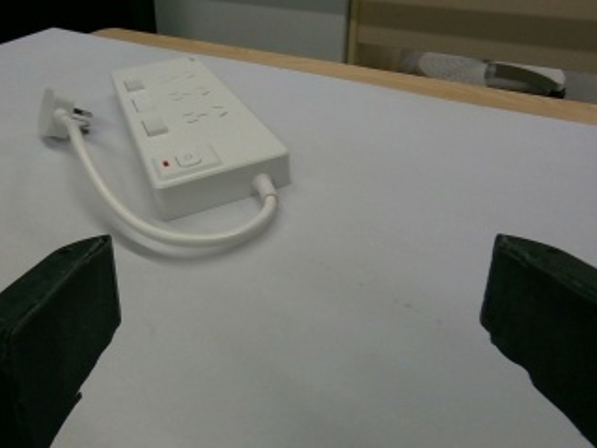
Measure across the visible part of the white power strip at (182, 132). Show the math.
Physical size ≈ 8.4 cm
Edges: (137, 148), (248, 111)
Apparent size = √((248 − 137)² + (148 − 111)²) = 117 px
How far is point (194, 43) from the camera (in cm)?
58.2
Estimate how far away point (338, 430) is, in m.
0.147
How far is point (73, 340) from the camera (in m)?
0.074
